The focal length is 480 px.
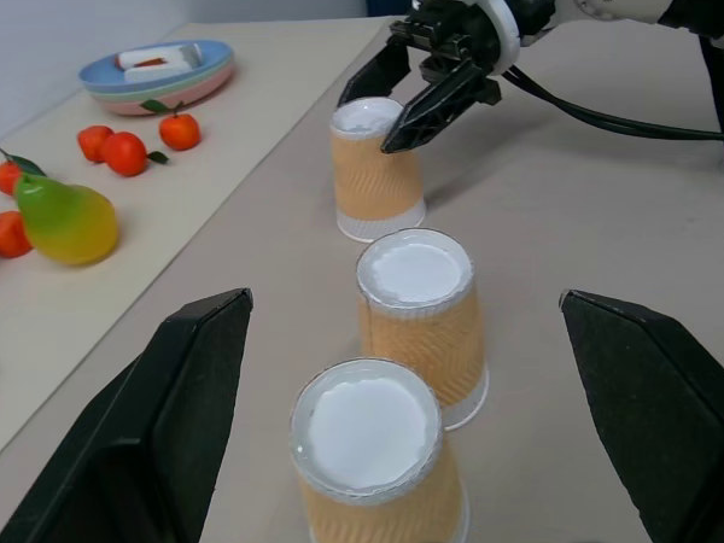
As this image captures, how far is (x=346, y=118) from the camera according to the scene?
0.32 m

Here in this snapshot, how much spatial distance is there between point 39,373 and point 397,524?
280 millimetres

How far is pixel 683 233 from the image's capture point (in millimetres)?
312

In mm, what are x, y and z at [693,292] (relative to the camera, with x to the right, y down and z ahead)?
(197, 13, 278)

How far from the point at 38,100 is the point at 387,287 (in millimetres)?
691

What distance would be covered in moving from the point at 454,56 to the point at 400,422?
244 millimetres

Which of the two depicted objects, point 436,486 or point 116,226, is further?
point 116,226

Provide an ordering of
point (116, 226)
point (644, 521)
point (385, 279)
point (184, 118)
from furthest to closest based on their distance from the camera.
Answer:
point (184, 118), point (116, 226), point (385, 279), point (644, 521)

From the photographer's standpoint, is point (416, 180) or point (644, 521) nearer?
point (644, 521)

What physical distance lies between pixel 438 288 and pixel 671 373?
13.6 cm

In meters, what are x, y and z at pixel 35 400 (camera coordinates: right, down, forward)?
(-0.209, 0.083, 0.301)

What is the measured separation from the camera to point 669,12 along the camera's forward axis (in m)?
0.30

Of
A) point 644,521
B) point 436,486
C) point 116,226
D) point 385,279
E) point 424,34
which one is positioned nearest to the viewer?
point 644,521

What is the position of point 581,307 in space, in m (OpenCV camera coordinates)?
(0.044, 0.007, 0.095)

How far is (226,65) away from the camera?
608 mm

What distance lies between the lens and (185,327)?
0.07 metres

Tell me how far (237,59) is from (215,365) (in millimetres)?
707

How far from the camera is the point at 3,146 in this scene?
1.997 feet

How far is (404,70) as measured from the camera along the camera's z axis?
362mm

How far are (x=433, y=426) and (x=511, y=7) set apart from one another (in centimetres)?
27.1

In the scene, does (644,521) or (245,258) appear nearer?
(644,521)

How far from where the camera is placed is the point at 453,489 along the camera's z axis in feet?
0.59

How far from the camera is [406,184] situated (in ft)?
1.10
